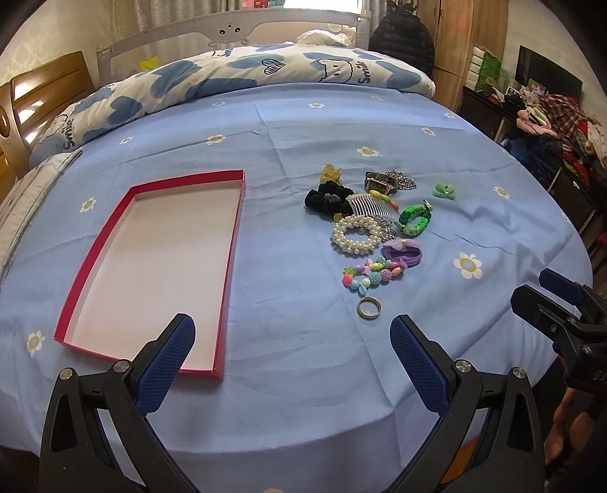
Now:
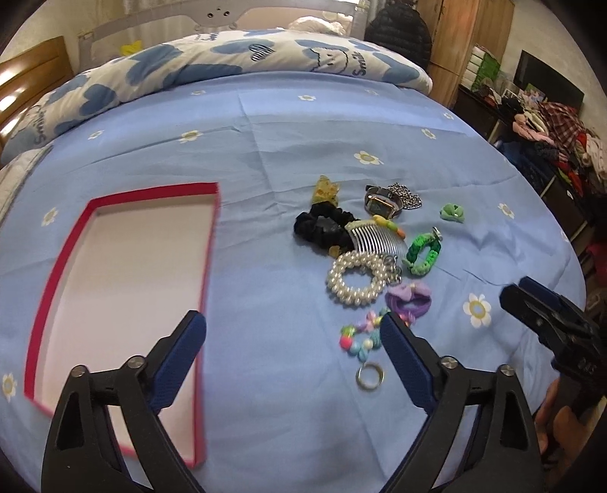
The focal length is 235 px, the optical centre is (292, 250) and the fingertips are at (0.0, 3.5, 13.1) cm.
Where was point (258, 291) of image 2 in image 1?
[276, 245]
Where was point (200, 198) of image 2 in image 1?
[228, 183]
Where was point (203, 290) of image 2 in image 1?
[231, 245]
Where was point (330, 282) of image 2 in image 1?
[334, 237]
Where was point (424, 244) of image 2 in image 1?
[415, 212]
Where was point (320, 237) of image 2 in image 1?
[326, 206]
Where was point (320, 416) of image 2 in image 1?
[326, 338]
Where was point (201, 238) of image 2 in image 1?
[230, 211]
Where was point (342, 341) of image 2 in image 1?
[344, 278]
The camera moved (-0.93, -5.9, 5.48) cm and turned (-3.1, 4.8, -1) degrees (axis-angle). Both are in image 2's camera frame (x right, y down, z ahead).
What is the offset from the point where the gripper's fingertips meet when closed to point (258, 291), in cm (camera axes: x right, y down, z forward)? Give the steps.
Same point in image 1: (276, 245)
Lens distortion: small
Corrected for the turn = (276, 245) rotated by (3.1, -4.8, 1) degrees = (256, 232)
Parallax in y = 232 - 291 = -59 px
Pixels from centre = 232 - 250 = -18 px
Depth = (focal length · move down - pixels from centre · move ahead) / parallax = (235 · (-5.9) - (-18) · 5.48) / (-59) = (-1386.5 - (-98.64)) / (-59) = -1287.86 / (-59) = 21.8 cm
Right of the camera ≈ -3.3 cm
Down from the camera ≈ 4.0 cm
Offset = (right, down, depth) - fingertips = (-3.3, 4.0, 21.8) - (0.0, 3.5, 13.1) = (-3.3, 0.5, 8.7) cm
Between the fingers? no
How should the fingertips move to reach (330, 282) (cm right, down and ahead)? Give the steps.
Same point in image 1: (334, 237)
Lens distortion: small
Corrected for the turn = (334, 237) rotated by (3.1, -4.8, 1) degrees = (314, 225)
Parallax in y = 225 - 282 = -57 px
Pixels from centre = 225 - 250 = -25 px
Depth = (focal length · move down - pixels from centre · move ahead) / parallax = (235 · (-5.9) - (-25) · 5.48) / (-57) = (-1386.5 - (-137)) / (-57) = -1249.5 / (-57) = 21.9 cm
Right of the camera = (x - centre x) · depth / focal length = (330 - 292) · 21.9 / 235 = 3.5 cm
Down from the camera = (y - centre y) · depth / focal length = (282 - 250) · 21.9 / 235 = 3.0 cm
Offset = (right, down, depth) - fingertips = (3.5, 3.0, 21.9) - (0.0, 3.5, 13.1) = (3.5, -0.5, 8.8) cm
Between the fingers? no
